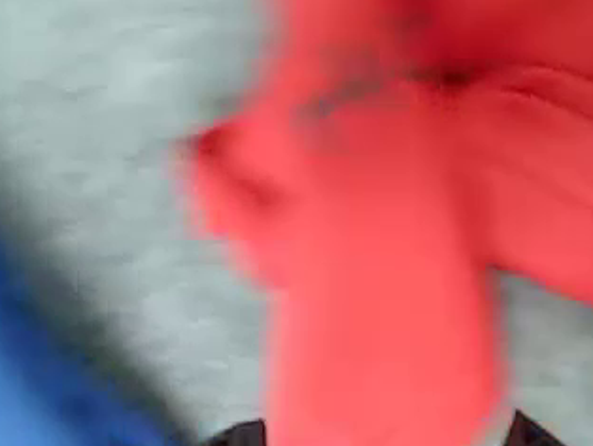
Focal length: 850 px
Is point (x=454, y=89) out past 300 mm from the camera?
[1] No [2] Yes
Answer:
[1]
Are the camera and point (x=50, y=261) separated by more than 100 mm?
[1] No [2] Yes
Answer:
[2]
the depth at point (x=446, y=106)?
[1] 289 mm [2] 617 mm [3] 422 mm [4] 198 mm
Answer:
[4]
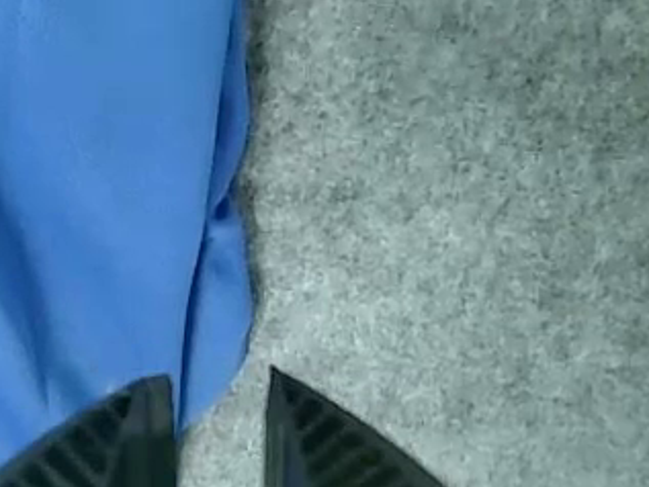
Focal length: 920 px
Is point (x=99, y=369) out past 100 mm from the camera?
[1] No [2] Yes
Answer:
[2]
Are the camera and point (x=248, y=129) separated by more than 350 mm?
[1] Yes [2] No
Answer:
[2]
the depth at point (x=150, y=279)?
[1] 819 mm [2] 404 mm [3] 199 mm [4] 1660 mm
Answer:
[3]
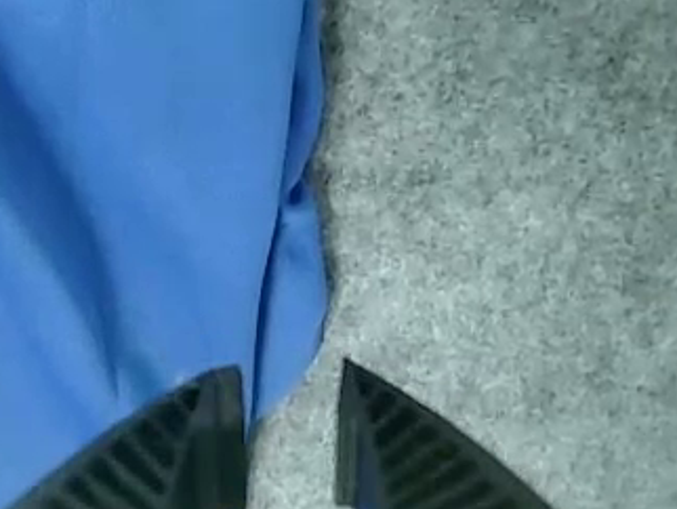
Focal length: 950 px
Is point (x=520, y=406) out past 460 mm from the camera?
[1] Yes [2] No
Answer:
[2]
Are the camera and point (x=392, y=335) separated by more than 100 mm?
[1] No [2] Yes
Answer:
[2]
the depth at point (x=209, y=232)?
[1] 95 mm [2] 196 mm
Answer:
[2]
